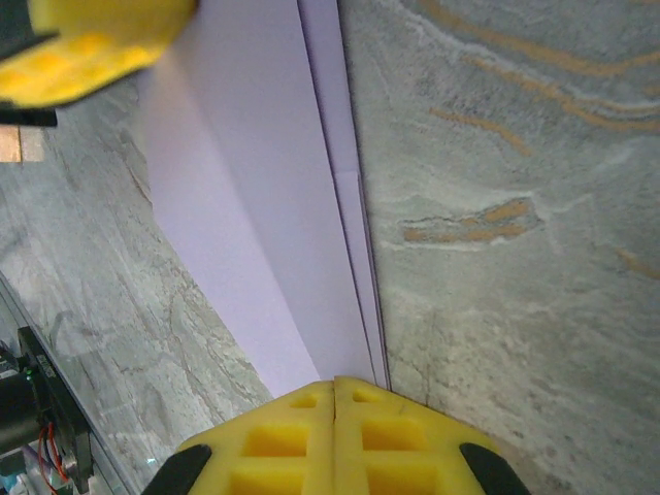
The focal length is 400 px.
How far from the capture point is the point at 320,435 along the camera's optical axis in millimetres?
67

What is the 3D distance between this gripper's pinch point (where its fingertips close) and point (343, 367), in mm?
8

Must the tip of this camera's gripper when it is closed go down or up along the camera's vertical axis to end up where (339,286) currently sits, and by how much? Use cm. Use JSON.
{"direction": "up", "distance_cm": 2.7}

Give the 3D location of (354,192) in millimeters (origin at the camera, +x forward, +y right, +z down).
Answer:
(82, 5, -11)

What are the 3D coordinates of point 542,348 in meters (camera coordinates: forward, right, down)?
(0.062, 0.033, 0.016)

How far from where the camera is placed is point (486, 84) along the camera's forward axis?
0.062 m

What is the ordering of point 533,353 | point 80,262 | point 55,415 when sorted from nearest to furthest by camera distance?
point 533,353 → point 80,262 → point 55,415

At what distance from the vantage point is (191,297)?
0.474ft

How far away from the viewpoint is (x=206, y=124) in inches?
4.55

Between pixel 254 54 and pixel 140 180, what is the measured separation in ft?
0.289

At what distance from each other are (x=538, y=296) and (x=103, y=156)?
0.190 meters

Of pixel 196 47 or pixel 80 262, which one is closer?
pixel 196 47

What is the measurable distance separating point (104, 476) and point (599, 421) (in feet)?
1.129

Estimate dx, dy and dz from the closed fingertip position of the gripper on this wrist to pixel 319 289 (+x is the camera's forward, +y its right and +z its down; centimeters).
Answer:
(0.0, -0.4, -2.6)

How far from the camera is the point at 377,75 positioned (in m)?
0.075

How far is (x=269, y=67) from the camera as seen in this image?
9.2cm

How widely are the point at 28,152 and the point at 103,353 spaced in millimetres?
167

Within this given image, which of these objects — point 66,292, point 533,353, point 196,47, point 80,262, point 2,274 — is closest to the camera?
point 533,353

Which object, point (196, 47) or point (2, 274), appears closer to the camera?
point (196, 47)

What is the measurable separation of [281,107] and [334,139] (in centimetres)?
1.8

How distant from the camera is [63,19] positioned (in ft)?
0.292

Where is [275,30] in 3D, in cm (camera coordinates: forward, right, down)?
(8.8, -1.2, -4.8)

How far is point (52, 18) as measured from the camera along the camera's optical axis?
3.47 inches

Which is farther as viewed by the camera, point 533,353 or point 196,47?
point 196,47

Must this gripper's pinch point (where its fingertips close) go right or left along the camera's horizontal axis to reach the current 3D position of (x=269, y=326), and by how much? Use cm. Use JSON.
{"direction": "left", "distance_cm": 1.8}

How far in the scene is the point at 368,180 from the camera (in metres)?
0.080

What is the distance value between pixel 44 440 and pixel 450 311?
0.431 m
